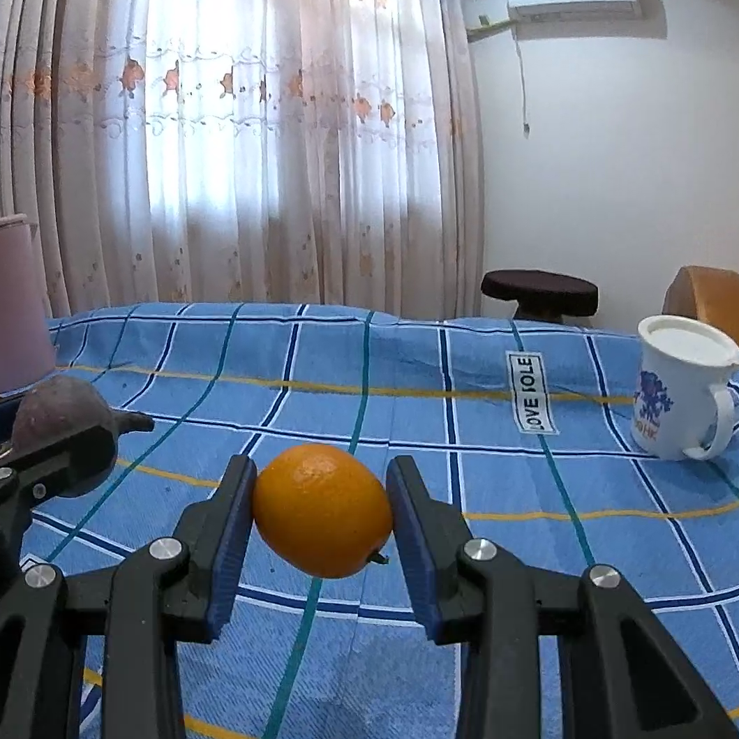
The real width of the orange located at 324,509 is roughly 35 mm.
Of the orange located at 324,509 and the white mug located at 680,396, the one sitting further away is the white mug.
